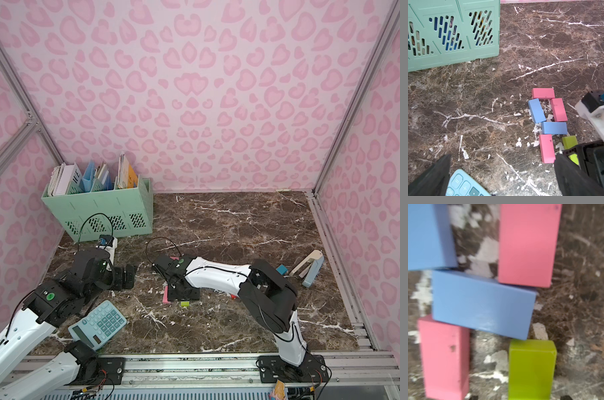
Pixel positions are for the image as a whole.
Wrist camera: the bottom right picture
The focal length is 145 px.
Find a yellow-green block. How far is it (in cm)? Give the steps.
Pixel: (530, 382)
Edges: (508, 380), (552, 383)
Span in the image = √((552 - 508)² + (383 - 380)²) = 44 px
True span ≈ 3.0 cm
Depth = focal length · true span / span in the image = 145 · 3.0 / 44 = 9.9 cm
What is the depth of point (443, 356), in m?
0.099
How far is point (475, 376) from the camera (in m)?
0.120
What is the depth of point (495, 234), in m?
0.086
